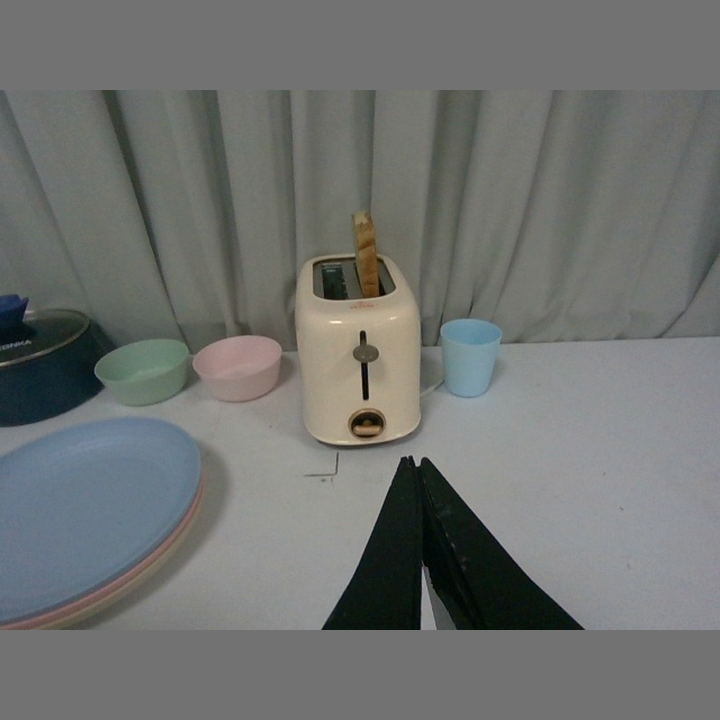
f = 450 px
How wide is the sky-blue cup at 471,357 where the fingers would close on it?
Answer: Roughly 0.063 metres
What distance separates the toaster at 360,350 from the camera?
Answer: Roughly 0.411 metres
